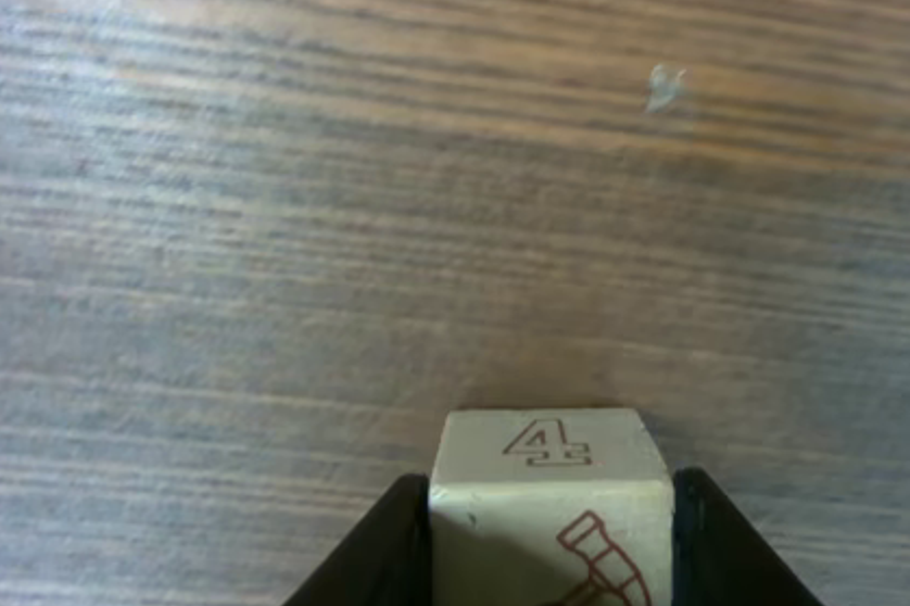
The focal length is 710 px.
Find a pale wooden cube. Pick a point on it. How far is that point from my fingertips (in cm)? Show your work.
Where the fingertips would meet: at (548, 511), depth ≈ 9.5 cm
Pale wooden cube: at (550, 489), depth ≈ 8.3 cm
Forward = object depth − fingertip depth = 8.3 − 9.5 = -1.2 cm
Right of the fingertips ≈ 0.0 cm
Down from the fingertips ≈ -0.7 cm
Straight-line distance = √(forward² + right² + down²) = √((-1.2)² + 0.0² + (-0.7)²) = 1.4 cm
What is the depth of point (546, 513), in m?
0.082
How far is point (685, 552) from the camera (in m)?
0.080
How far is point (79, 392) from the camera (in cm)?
11.1
